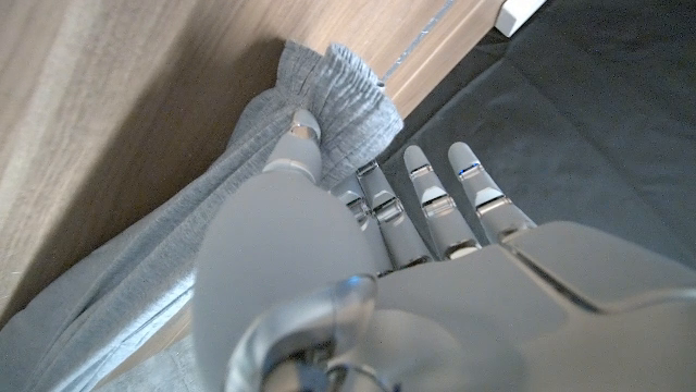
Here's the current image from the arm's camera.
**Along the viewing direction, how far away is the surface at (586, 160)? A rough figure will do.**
About 21 in.

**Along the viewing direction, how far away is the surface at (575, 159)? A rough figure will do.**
About 21 in.

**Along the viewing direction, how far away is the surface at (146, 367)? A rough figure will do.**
About 29 in.

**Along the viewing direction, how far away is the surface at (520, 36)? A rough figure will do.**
About 22 in.

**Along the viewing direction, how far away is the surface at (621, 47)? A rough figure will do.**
About 20 in.

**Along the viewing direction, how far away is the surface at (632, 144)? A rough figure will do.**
About 19 in.

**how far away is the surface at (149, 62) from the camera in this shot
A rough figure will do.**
Roughly 7 in.

